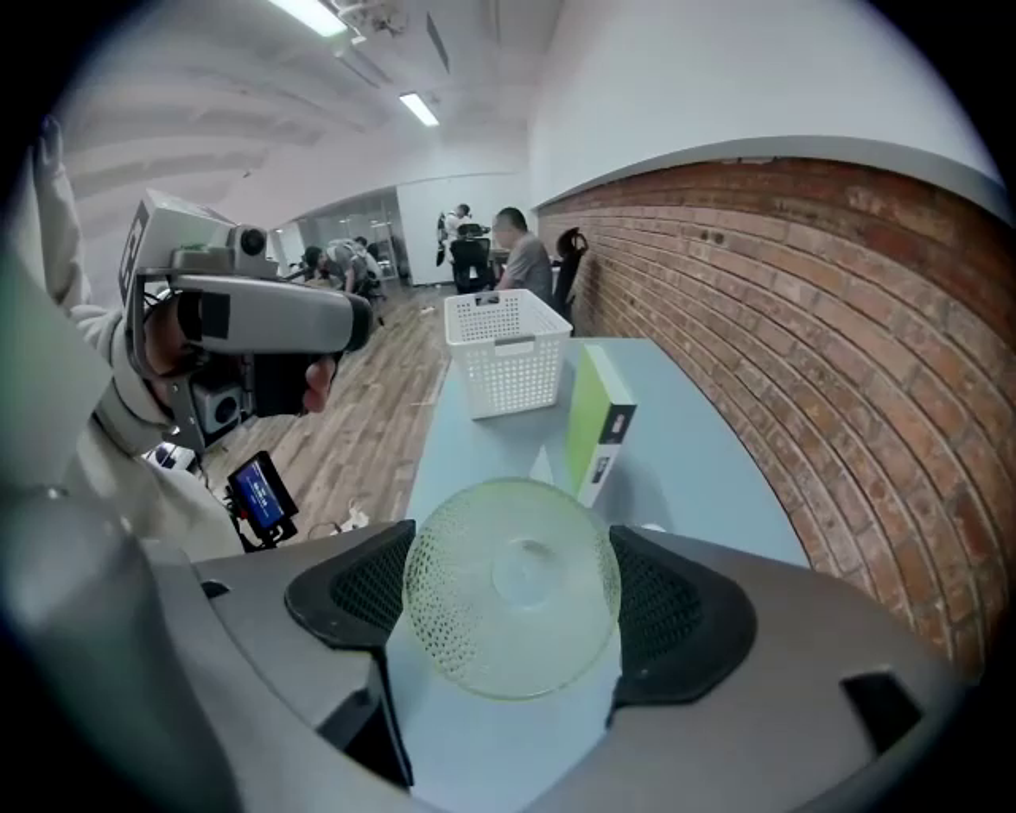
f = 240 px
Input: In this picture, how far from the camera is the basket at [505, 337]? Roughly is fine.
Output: 44 centimetres
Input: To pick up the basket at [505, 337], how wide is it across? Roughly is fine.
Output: 22 centimetres
